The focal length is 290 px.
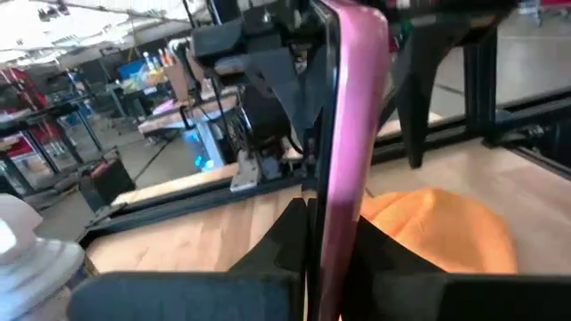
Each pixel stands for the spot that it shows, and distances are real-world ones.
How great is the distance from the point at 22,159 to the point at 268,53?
469.7 centimetres

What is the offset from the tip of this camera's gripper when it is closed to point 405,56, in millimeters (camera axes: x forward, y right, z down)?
(53, 57, -79)

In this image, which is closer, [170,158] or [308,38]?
[308,38]

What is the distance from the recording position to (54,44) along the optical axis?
3891mm

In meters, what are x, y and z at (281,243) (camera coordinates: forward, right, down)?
(0.069, -0.001, 0.019)

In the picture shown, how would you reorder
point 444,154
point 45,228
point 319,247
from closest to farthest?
1. point 319,247
2. point 444,154
3. point 45,228

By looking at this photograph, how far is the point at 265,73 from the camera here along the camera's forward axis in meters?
0.174

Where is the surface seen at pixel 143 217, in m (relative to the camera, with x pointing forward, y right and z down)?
(0.530, -0.266, 0.101)

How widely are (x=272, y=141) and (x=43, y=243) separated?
1.120 feet

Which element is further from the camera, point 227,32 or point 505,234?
point 505,234

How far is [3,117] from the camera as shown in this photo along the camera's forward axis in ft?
10.370

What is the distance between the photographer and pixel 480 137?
483mm

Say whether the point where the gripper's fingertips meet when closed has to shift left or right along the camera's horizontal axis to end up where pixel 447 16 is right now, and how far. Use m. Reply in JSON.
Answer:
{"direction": "right", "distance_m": 0.076}

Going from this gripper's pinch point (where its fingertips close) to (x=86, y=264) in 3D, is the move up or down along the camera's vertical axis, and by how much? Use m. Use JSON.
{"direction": "down", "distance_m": 0.049}

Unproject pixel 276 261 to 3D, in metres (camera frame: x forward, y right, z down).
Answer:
(0.061, -0.002, 0.021)

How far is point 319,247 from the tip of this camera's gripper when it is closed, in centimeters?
4.0

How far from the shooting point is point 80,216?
265.1 centimetres

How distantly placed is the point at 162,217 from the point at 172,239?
0.081m

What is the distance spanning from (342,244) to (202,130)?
211.2 centimetres

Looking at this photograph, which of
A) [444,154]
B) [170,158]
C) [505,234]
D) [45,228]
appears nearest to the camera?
[505,234]

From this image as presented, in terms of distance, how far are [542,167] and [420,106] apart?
34.8cm

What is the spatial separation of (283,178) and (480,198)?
29.1 cm

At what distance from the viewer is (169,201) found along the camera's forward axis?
55.7 centimetres

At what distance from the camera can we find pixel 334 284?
72mm

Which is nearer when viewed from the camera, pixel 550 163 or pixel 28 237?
pixel 28 237

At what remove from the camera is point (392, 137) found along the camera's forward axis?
1.708 ft

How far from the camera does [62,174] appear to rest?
366.9 cm
